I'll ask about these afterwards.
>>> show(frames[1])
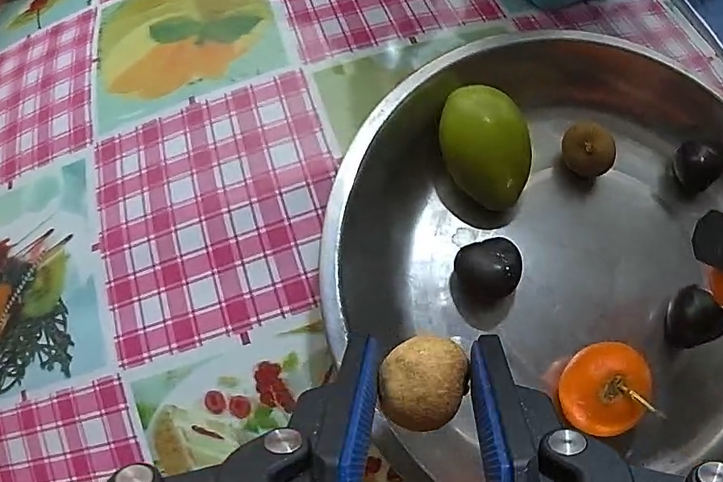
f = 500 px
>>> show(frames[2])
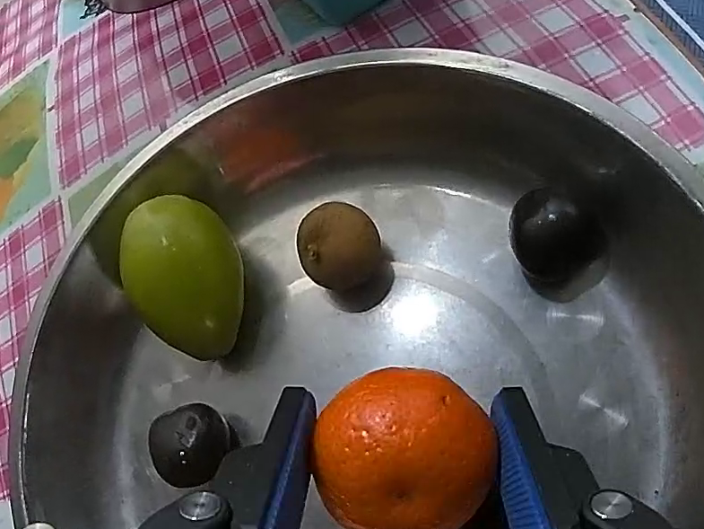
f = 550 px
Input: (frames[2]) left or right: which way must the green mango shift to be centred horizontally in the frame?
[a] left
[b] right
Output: [b]
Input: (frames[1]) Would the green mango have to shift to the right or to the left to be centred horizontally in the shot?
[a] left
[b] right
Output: [a]
